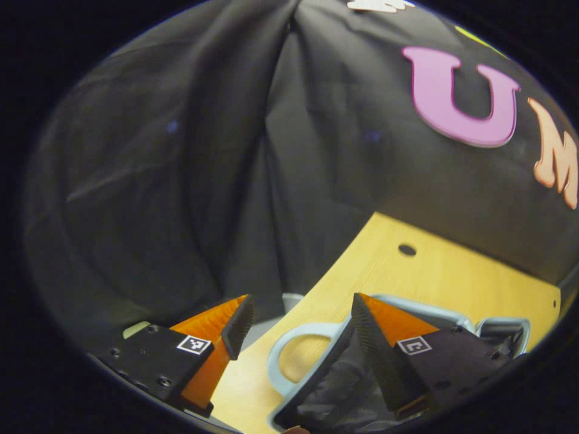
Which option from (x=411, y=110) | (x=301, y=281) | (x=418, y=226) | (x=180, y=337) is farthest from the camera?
(x=301, y=281)

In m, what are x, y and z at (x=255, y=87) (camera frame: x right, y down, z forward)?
(-0.122, -0.480, 0.488)

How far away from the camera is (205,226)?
653 millimetres

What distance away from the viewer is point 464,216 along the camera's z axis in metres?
0.354

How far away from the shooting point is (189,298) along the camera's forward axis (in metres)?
0.682

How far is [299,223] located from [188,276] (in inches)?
20.18

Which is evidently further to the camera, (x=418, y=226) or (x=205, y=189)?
(x=205, y=189)

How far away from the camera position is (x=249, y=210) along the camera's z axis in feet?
2.261

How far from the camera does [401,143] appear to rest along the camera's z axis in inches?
15.08

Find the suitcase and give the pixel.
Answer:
[335,385]

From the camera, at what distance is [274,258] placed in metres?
0.805

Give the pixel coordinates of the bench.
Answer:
(449,272)

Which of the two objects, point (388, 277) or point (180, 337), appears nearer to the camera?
point (180, 337)

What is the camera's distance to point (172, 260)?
1.955ft

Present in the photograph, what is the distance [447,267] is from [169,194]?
2.750ft

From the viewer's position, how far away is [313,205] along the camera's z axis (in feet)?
2.207

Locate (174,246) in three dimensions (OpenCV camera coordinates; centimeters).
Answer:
(-40.6, 11.6, 58.6)

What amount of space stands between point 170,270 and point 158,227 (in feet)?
0.655

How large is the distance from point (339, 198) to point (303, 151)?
205 mm
